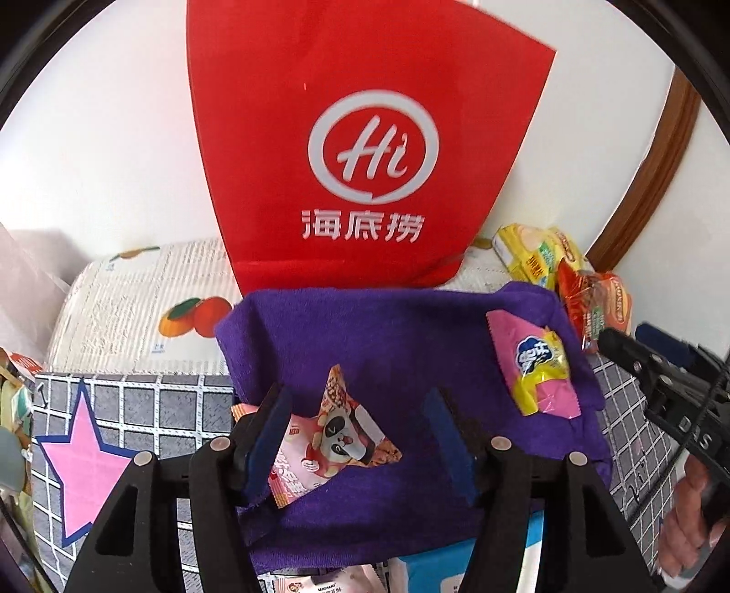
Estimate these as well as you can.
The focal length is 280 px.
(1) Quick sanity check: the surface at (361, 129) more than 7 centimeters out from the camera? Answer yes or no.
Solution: yes
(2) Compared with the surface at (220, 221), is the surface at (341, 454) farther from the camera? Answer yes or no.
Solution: no
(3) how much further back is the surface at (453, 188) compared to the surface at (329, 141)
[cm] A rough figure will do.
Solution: 4
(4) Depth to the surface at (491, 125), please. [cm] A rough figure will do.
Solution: 14
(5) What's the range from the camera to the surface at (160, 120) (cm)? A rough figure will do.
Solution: 17
